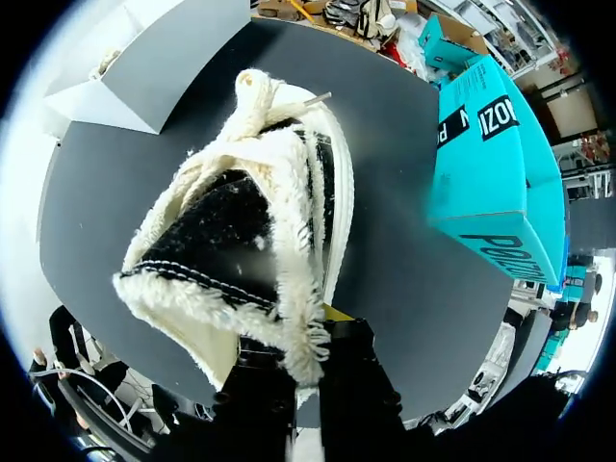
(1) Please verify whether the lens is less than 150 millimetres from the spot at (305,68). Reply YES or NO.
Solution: NO
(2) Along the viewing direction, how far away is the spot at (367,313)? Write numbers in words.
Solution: two hundred thirty-seven millimetres
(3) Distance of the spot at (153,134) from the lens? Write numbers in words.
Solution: one hundred ninety-nine millimetres
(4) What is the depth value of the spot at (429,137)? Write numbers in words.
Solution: two hundred sixty-two millimetres
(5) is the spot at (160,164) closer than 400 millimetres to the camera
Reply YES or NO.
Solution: YES
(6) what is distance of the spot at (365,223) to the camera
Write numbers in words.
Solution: two hundred thirty-nine millimetres
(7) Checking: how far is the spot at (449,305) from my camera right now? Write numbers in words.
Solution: two hundred sixty-one millimetres
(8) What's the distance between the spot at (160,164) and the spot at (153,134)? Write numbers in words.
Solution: fifty-five millimetres
